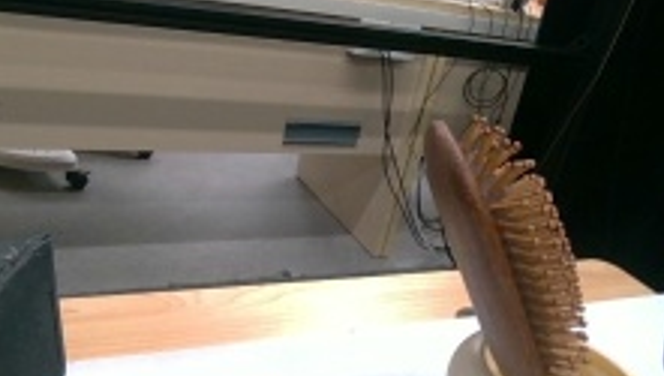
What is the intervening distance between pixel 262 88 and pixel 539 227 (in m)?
1.325

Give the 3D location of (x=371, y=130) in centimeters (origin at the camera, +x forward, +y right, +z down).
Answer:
(171.2, 9.8, -14.6)

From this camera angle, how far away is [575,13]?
1439mm

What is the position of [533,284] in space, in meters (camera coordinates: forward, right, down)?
(0.254, 0.077, 0.037)

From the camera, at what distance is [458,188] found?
0.786 feet

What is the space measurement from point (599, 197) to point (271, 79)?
32.37 inches

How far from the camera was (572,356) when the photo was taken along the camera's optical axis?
0.874 feet

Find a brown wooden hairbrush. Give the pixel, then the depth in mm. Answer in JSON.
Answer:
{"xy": [506, 254], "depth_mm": 246}

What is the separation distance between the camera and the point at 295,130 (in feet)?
5.337

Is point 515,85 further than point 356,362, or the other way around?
point 515,85

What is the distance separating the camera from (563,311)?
0.258 metres

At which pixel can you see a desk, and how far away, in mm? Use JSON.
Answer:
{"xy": [154, 49], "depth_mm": 1381}

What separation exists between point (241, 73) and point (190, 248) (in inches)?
20.50

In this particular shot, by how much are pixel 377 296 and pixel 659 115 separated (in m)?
1.229

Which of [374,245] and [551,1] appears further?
[374,245]

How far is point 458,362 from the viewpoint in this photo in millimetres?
322

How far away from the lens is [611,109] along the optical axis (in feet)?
4.883

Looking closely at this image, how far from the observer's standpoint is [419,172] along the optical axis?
5.993 ft

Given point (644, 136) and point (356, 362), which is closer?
point (356, 362)
